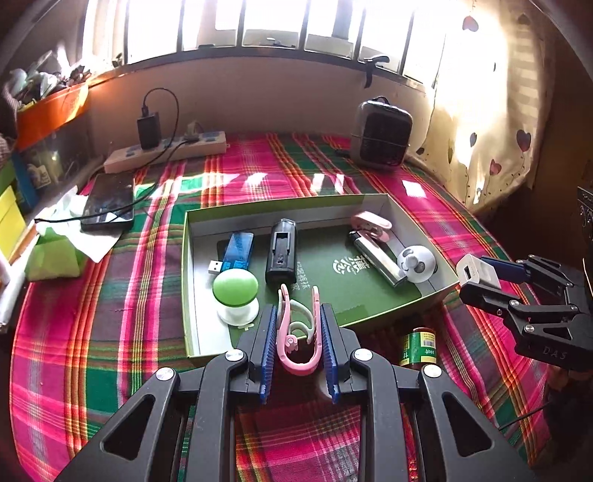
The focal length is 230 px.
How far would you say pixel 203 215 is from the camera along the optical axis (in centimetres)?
21.9

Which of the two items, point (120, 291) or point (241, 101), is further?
point (241, 101)

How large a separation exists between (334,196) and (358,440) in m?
0.24

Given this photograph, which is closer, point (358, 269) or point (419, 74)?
point (358, 269)

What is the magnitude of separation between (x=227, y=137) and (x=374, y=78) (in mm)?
403

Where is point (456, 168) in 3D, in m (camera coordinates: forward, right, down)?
(0.510, 0.450, -0.210)

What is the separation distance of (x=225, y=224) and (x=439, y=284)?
239 millimetres

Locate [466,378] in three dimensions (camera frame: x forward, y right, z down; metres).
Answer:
(0.143, 0.162, 0.127)

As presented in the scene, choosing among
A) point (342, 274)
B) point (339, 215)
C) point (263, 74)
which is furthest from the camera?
point (263, 74)

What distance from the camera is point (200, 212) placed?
21.6 cm

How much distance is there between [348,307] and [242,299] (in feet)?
0.31

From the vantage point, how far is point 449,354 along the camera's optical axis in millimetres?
163

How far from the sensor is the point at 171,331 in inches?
6.11

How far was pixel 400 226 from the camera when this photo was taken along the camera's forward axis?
0.871 ft

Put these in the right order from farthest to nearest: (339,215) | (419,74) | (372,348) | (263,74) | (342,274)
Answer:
(419,74) → (263,74) → (339,215) → (342,274) → (372,348)

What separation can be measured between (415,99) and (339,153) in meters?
0.35

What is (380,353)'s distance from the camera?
0.16 metres

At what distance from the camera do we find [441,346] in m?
0.17

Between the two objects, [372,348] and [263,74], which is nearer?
[372,348]

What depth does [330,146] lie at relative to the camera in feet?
1.63

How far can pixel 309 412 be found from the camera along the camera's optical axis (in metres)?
0.13

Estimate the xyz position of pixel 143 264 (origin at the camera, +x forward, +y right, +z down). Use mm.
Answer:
(199, -157, 22)

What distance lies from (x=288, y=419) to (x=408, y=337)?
0.11m
